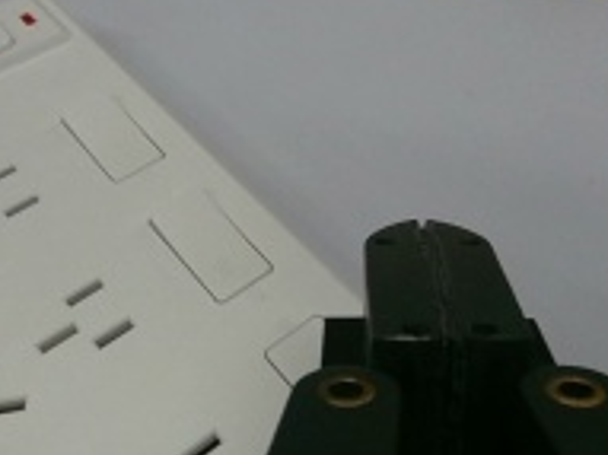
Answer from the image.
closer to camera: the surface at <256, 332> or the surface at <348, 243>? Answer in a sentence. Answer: Out of the surface at <256, 332> and the surface at <348, 243>, closest to the camera is the surface at <256, 332>.
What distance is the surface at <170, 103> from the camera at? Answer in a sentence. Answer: From the lens, the surface at <170, 103> is about 8.6 inches away.
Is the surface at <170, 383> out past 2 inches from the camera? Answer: Yes
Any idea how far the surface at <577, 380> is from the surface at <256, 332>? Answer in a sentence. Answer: A straight line from the surface at <577, 380> to the surface at <256, 332> would be 3.0 inches long.
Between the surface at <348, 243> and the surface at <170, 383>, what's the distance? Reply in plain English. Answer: Straight-line distance, the surface at <348, 243> to the surface at <170, 383>: 2.6 inches.
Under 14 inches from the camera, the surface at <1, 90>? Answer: Yes
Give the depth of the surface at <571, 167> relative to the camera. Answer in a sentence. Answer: Seen from the camera, the surface at <571, 167> lies at a depth of 7.5 inches.
